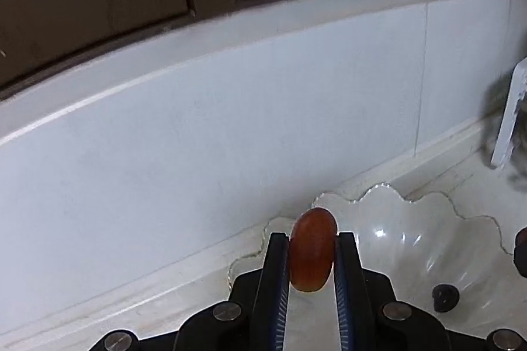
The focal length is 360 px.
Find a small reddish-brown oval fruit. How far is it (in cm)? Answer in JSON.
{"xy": [312, 259], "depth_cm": 11.5}
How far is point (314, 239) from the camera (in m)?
0.116
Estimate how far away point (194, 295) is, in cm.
33.5
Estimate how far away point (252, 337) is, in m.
0.070
